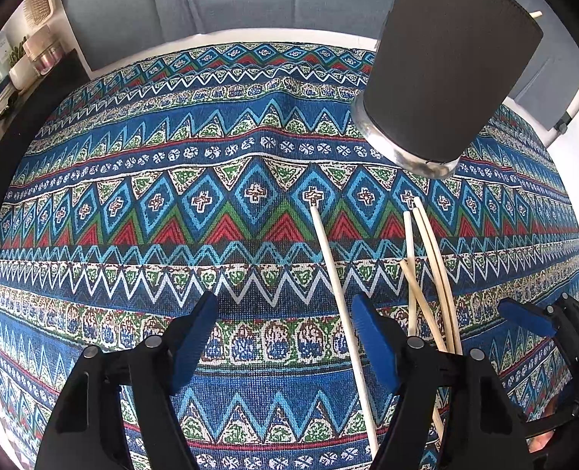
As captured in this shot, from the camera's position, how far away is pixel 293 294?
12.8 centimetres

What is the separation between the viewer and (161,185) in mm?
149

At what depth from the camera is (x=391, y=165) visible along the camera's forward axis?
168 mm

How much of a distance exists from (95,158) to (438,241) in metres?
0.302

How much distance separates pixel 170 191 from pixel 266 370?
0.427ft

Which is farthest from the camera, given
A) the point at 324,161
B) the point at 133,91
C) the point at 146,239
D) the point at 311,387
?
the point at 133,91

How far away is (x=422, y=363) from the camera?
2.43 inches

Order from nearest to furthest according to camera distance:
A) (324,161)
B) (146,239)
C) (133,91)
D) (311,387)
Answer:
(311,387) < (146,239) < (324,161) < (133,91)

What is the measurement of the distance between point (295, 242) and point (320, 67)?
21.3 cm

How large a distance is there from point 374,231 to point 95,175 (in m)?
0.231

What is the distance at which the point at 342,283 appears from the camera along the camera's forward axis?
0.431ft

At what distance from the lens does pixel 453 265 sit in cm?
14.0

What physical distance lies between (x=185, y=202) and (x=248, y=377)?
0.377ft

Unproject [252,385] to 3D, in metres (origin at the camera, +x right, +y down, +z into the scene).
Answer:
(-0.020, 0.082, 0.107)

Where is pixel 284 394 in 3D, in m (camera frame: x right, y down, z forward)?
(-0.002, 0.087, 0.107)

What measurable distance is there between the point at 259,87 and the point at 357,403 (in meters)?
0.266

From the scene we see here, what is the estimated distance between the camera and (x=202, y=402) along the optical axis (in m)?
0.101

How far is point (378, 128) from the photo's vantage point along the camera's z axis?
166mm

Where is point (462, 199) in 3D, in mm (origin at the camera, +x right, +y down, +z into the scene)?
(152, -31, 163)

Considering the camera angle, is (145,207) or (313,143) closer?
(145,207)

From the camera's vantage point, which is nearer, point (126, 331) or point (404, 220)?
point (126, 331)

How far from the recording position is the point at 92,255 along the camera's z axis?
124 millimetres

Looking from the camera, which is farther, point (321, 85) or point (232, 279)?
point (321, 85)
